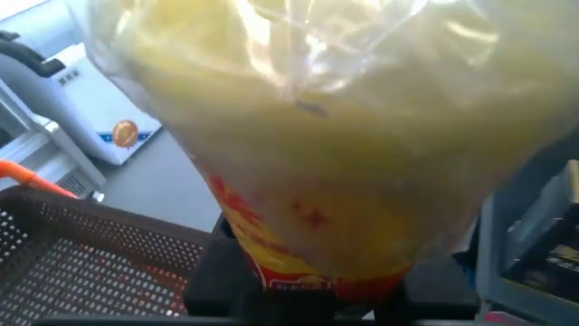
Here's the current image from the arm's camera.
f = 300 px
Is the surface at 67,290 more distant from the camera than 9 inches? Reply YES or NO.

YES

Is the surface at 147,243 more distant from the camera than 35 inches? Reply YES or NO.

NO

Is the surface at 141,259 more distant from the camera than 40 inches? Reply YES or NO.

NO

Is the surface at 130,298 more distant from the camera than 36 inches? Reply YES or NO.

NO

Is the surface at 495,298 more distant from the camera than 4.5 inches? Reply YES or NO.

YES

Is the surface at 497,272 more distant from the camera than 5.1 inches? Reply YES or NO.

YES

